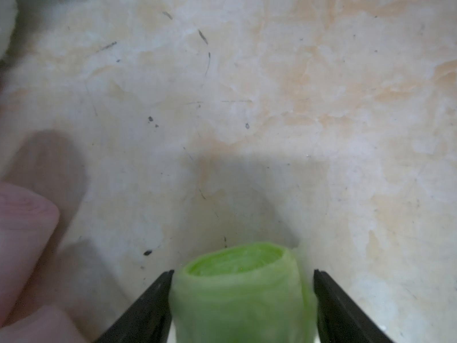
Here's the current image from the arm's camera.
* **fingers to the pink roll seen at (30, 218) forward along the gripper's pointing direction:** 1.5 centimeters
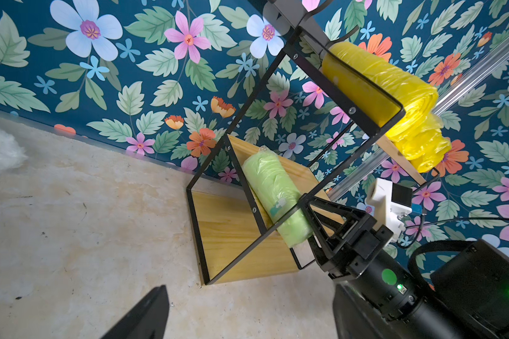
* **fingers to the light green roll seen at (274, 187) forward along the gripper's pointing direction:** 20.0 centimeters
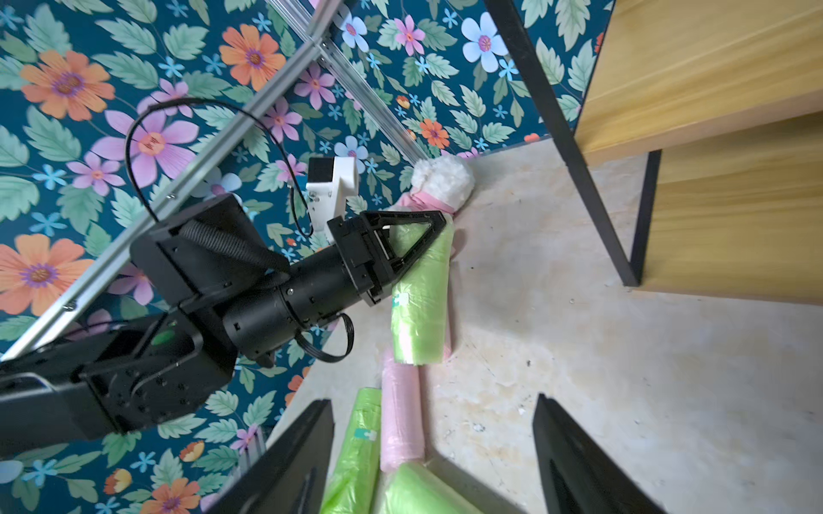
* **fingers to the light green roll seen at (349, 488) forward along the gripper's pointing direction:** 11.0 centimeters
